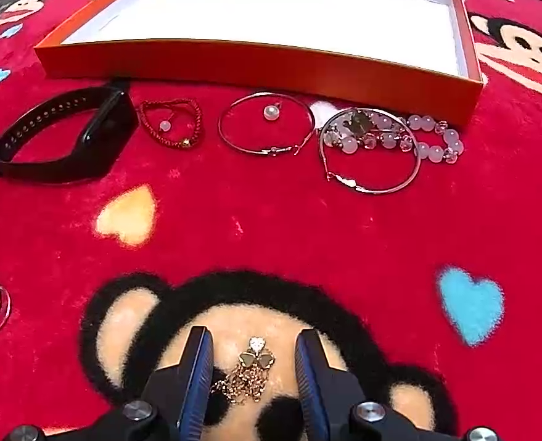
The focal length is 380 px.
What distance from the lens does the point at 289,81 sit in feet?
0.637

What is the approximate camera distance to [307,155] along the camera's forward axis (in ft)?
0.570

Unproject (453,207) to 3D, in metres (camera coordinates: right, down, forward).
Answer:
(0.081, -0.006, 0.154)

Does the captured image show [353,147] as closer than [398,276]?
No

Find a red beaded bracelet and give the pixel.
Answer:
(170, 123)

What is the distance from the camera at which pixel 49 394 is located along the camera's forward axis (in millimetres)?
113

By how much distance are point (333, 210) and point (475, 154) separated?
8.7cm

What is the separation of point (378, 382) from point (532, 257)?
0.091 metres

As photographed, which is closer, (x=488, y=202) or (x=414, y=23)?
(x=488, y=202)

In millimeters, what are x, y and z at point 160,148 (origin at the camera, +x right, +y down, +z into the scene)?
(-55, -36, 182)

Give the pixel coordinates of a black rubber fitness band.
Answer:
[59,144]

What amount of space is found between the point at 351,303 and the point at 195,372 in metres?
0.064

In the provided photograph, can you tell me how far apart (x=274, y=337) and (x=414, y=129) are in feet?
0.416

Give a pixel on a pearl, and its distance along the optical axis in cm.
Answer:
(271, 113), 18.6 cm

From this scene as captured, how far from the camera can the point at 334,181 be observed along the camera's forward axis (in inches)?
6.48

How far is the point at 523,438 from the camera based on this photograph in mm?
97

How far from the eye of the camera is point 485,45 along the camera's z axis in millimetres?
243

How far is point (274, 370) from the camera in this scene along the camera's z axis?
0.119 meters

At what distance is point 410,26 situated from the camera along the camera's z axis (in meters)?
0.247

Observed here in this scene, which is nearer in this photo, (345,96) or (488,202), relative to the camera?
(488,202)

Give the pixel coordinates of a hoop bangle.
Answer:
(386,147)

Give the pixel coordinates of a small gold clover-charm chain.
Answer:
(247, 370)
